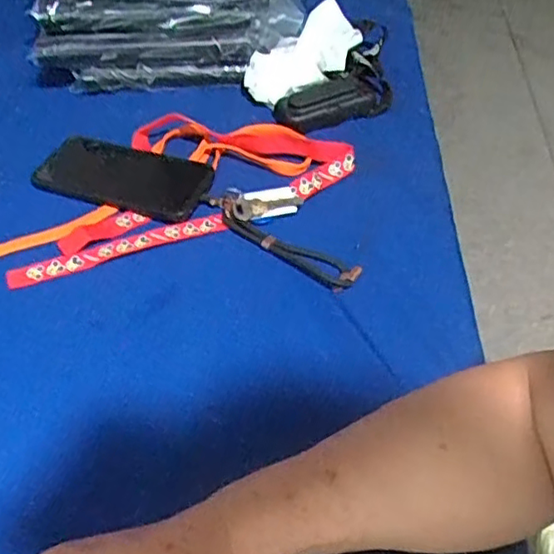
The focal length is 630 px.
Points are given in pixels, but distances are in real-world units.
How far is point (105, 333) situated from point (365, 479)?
0.822 feet

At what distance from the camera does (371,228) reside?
1.892 ft

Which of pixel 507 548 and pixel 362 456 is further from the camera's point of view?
pixel 507 548

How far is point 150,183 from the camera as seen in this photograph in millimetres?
592

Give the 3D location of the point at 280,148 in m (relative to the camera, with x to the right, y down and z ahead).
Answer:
(0.004, -0.132, 0.640)

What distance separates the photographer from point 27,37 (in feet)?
2.277

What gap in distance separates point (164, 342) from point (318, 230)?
6.89 inches

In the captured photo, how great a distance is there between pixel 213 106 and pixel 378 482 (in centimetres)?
52.2

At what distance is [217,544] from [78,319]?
0.260 m

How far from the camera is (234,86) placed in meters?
0.729

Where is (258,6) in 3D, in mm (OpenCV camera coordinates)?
(-21, -299, 689)

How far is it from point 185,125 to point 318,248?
209 mm

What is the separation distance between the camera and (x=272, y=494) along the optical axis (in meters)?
0.322

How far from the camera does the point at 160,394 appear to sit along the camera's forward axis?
461 mm

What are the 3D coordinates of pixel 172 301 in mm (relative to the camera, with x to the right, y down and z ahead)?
(-86, 20, 513)

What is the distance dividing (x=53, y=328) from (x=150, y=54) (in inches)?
14.63

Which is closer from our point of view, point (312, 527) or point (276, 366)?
point (312, 527)

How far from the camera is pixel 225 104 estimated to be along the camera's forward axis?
73.4 centimetres

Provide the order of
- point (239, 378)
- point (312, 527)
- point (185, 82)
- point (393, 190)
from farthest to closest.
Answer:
1. point (185, 82)
2. point (393, 190)
3. point (239, 378)
4. point (312, 527)

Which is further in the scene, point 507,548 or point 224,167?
point 224,167

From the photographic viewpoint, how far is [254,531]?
0.308 m

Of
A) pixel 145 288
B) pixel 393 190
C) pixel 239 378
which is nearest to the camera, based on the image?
pixel 239 378

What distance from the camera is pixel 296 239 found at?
55.7cm
